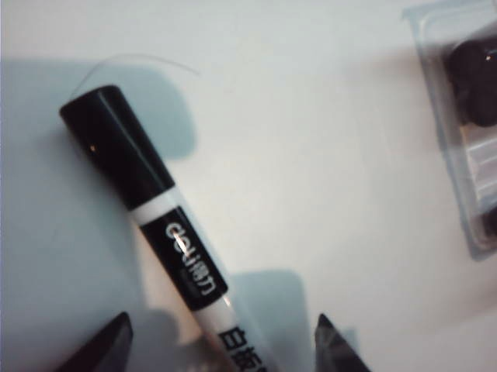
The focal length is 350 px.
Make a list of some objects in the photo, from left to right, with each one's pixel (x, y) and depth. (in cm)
- black and white marker: [102, 120]; 9.0 cm
- black round object: [466, 61]; 12.9 cm
- clear plastic tray: [469, 150]; 14.2 cm

